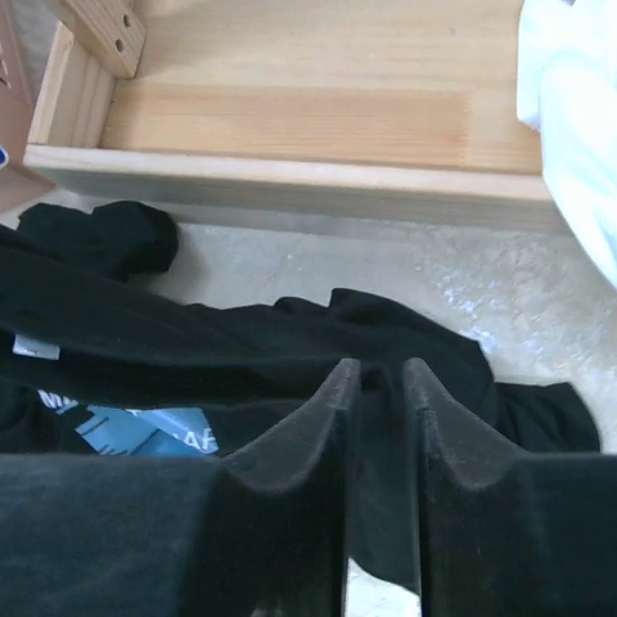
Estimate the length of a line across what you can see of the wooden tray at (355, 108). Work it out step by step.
True size ≈ 32.7 cm
Edge pixels: (45, 80), (515, 113)
Size in the image = √((515 - 45)² + (113 - 80)²) = 471 px
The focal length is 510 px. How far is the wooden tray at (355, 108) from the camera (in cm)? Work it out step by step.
Depth = focal length · true size / size in the image = 510 · 32.7 / 471 = 35.4 cm
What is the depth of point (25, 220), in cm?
33.9
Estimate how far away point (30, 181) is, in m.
0.38
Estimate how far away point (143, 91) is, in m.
0.39
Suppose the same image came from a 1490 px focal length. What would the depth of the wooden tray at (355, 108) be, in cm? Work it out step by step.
Depth = focal length · true size / size in the image = 1490 · 32.7 / 471 = 103.4 cm
